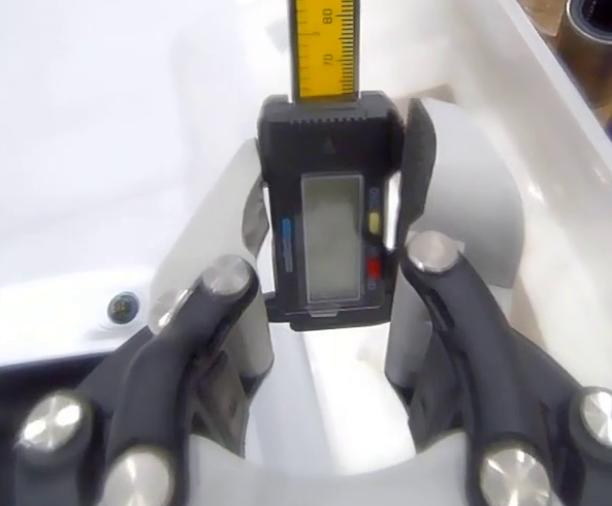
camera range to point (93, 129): 1.4 metres.
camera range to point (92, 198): 1.4 metres.
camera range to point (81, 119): 1.5 metres.
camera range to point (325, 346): 0.3 metres.
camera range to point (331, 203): 0.1 metres.
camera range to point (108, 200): 1.3 metres.
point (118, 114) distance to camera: 1.4 metres.
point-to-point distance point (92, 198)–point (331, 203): 1.4 metres.
